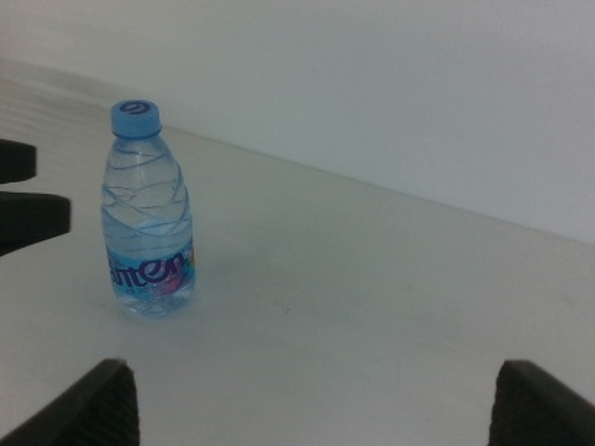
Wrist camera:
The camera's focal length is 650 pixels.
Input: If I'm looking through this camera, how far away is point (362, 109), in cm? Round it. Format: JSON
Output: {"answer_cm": 64}
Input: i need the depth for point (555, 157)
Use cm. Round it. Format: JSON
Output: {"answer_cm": 58}
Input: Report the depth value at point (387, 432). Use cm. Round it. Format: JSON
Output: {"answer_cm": 43}
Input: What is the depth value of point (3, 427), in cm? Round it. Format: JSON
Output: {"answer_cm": 42}
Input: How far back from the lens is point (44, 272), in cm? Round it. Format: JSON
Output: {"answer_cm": 54}
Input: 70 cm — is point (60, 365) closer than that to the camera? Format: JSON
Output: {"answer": true}
